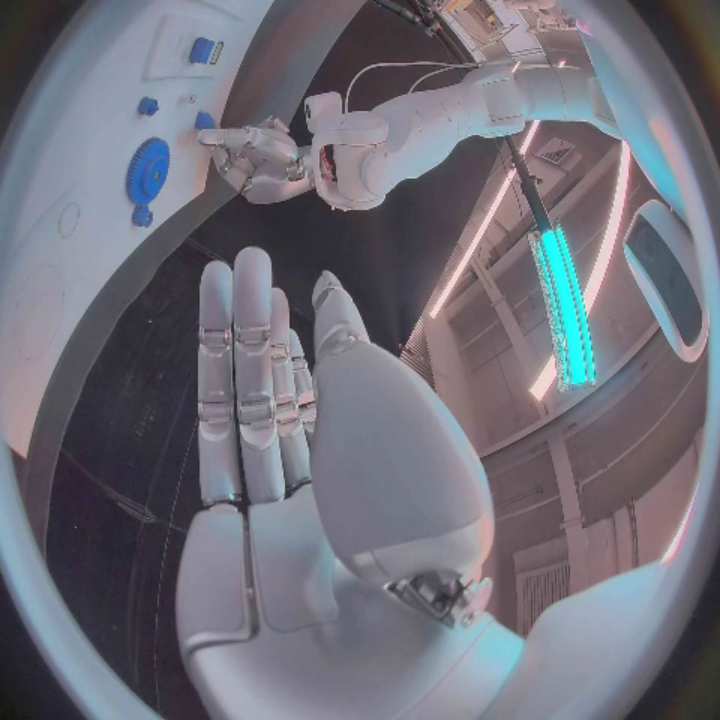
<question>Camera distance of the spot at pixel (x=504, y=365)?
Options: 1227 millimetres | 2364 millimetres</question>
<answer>2364 millimetres</answer>
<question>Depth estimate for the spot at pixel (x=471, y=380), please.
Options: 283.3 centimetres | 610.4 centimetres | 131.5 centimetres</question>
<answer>283.3 centimetres</answer>
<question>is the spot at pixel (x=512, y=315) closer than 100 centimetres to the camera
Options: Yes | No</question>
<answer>No</answer>
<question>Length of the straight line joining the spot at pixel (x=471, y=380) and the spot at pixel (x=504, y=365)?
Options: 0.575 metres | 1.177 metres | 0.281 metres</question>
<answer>0.575 metres</answer>
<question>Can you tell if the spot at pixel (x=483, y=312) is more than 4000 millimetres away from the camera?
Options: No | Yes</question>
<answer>No</answer>
